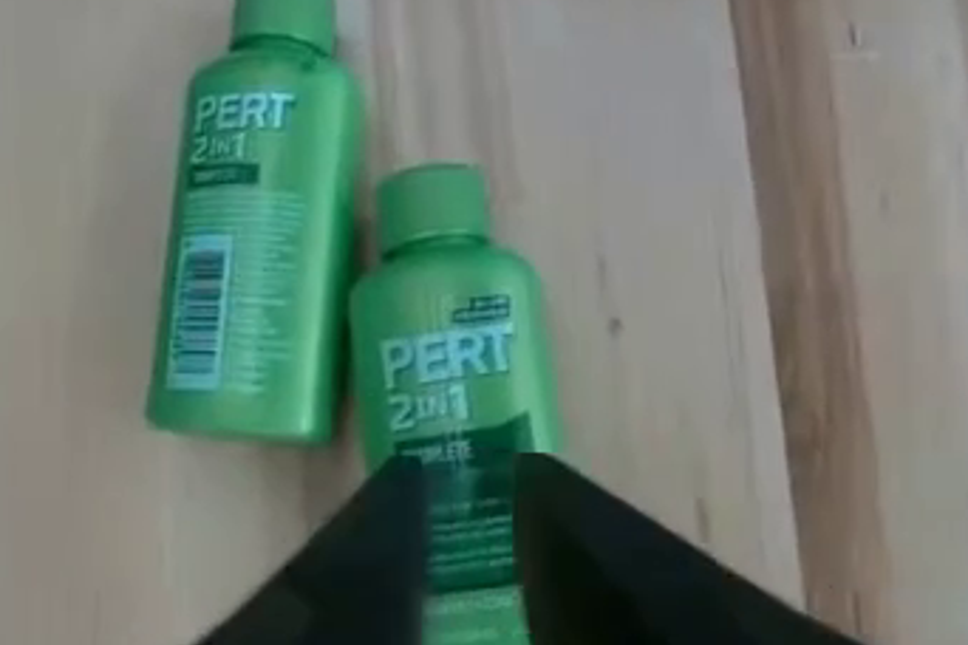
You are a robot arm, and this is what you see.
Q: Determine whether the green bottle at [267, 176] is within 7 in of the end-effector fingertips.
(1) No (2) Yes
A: 2
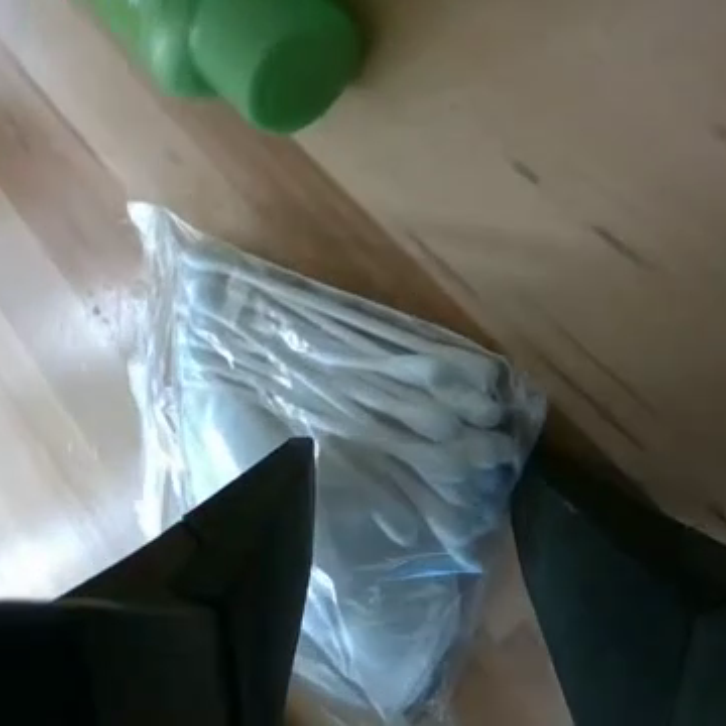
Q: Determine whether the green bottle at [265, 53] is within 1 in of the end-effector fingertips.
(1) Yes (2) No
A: 2
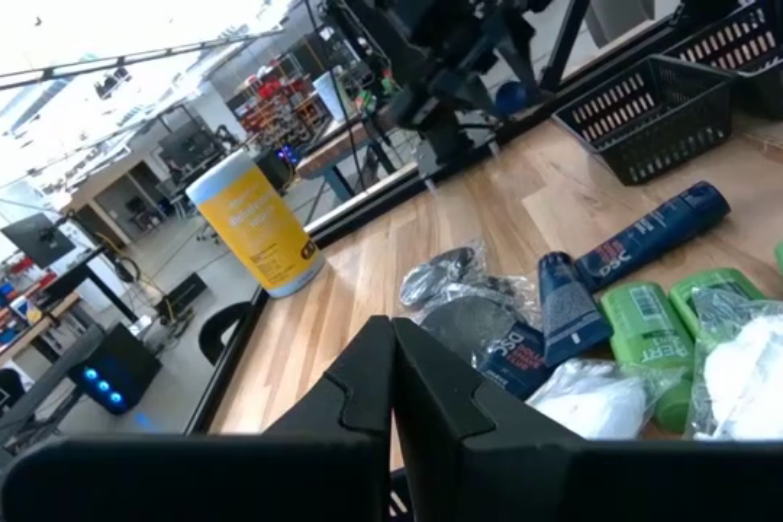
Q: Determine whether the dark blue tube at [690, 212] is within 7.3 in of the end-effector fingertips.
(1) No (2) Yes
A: 1
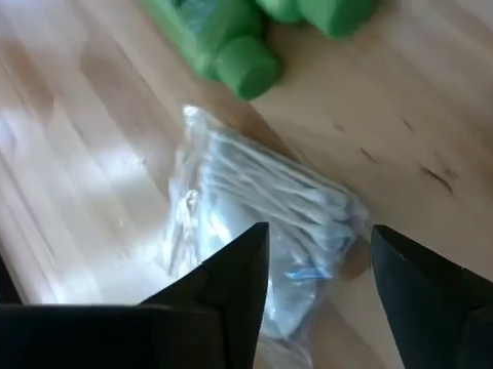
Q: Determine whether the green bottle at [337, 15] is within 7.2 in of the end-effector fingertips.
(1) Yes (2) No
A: 1
